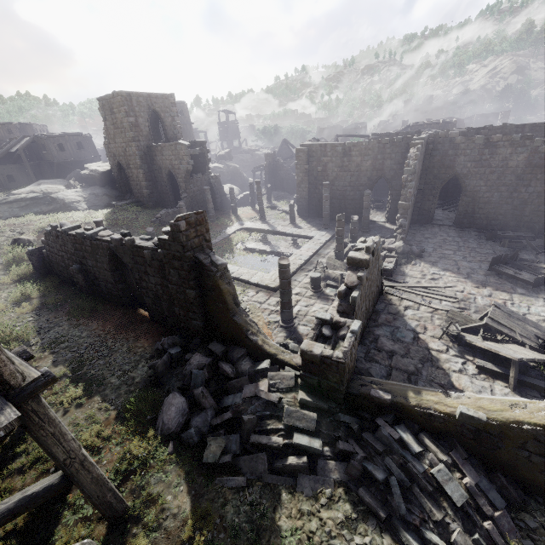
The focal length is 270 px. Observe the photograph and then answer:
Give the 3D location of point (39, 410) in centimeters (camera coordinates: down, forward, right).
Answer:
(232, 457, -391)

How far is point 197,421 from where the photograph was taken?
26.6ft

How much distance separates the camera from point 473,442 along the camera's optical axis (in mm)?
6836

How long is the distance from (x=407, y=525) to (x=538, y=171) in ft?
74.6

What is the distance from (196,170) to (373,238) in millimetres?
24227

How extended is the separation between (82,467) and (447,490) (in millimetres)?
7745

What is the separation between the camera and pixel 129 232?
11812 millimetres

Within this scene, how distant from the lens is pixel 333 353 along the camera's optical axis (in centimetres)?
755

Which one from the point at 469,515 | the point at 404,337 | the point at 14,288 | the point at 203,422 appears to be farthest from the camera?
the point at 14,288

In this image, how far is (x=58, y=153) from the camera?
112 feet

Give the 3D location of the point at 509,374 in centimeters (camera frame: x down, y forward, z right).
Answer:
(344, 920, 801)

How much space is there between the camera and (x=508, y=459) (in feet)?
21.4

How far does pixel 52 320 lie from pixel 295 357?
40.2 ft

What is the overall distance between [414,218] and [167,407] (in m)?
22.8

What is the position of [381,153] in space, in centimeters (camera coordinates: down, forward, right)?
(-979, 2247, 902)

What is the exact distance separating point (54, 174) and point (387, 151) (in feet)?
131

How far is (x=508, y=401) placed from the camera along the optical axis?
6492 millimetres

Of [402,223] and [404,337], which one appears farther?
[402,223]

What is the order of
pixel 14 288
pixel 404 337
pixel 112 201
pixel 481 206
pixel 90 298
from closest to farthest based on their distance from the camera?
pixel 404 337
pixel 90 298
pixel 14 288
pixel 481 206
pixel 112 201

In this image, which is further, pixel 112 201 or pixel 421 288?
pixel 112 201

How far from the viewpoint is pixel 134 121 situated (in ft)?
85.1

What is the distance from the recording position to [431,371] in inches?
385

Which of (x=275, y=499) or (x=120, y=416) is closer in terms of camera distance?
(x=275, y=499)
